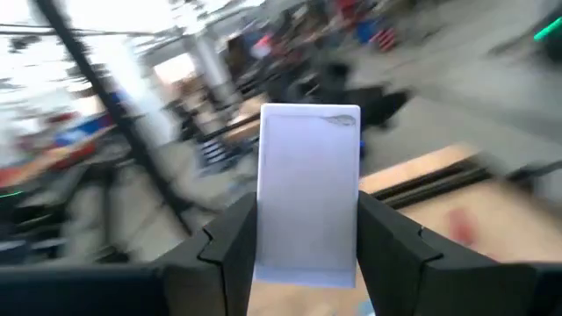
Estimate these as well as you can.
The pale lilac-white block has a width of 1.3 inches.
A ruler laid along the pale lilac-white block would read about 2.4 inches.
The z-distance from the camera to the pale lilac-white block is 3.7 inches.
